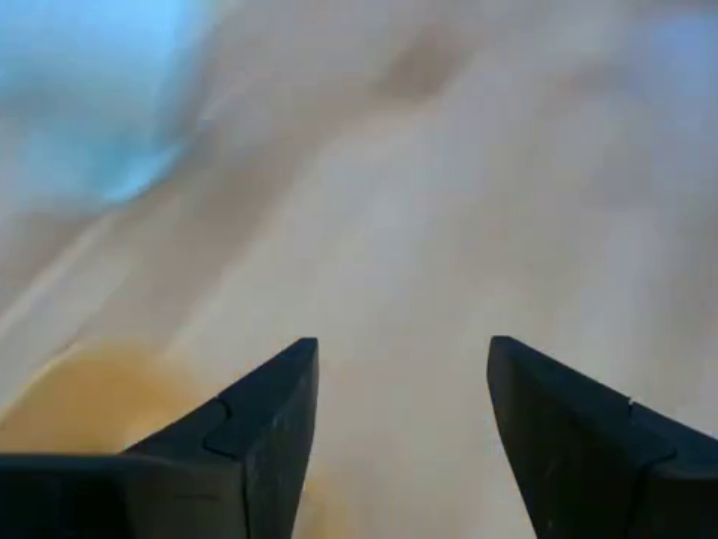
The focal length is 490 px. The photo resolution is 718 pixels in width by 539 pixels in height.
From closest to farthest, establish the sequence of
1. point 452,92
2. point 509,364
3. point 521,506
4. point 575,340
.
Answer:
point 509,364, point 521,506, point 575,340, point 452,92

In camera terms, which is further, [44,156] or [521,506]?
[44,156]

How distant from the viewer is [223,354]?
0.916ft

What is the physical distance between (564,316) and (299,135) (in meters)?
0.223

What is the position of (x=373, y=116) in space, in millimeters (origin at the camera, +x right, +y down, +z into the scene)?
(11, -118, 375)

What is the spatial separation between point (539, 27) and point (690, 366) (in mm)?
313

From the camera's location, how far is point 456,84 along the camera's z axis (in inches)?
15.70

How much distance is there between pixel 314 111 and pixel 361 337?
18.4 cm

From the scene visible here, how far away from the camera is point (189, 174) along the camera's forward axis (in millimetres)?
333

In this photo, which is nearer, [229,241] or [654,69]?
[229,241]

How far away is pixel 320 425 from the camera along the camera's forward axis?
0.267m

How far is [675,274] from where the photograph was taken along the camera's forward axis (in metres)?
0.334

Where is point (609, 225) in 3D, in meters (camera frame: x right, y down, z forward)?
(0.178, -0.031, 0.348)

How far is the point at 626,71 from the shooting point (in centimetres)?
42.3

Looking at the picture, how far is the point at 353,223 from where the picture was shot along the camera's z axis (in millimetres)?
329

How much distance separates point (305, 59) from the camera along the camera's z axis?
1.303 feet

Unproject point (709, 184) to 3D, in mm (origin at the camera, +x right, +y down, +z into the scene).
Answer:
(266, -64, 373)

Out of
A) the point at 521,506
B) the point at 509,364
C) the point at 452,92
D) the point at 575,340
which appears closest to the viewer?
the point at 509,364

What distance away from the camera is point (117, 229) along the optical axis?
30.9 cm

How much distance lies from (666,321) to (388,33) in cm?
31.2

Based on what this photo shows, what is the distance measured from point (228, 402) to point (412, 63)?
15.36 inches

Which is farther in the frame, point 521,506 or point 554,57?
point 554,57

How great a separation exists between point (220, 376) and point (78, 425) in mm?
75
